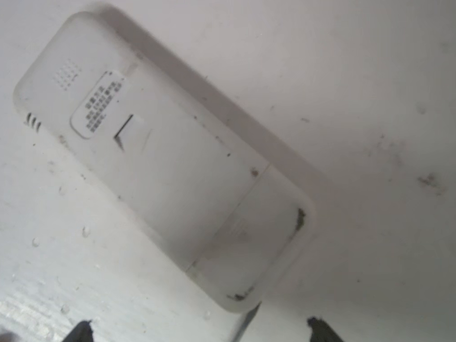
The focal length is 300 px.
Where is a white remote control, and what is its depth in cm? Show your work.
Position in the image: (161, 165)
Opposite edges: (123, 204), (208, 111)
Apparent size = √((208 - 123)² + (204 - 111)²) = 126 px
True size ≈ 5.0 cm
Distance = focal length · true size / apparent size = 300 · 5.0 / 126 = 11.9 cm
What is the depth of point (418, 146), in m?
0.131
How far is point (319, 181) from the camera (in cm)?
13.3
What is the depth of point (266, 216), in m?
0.118
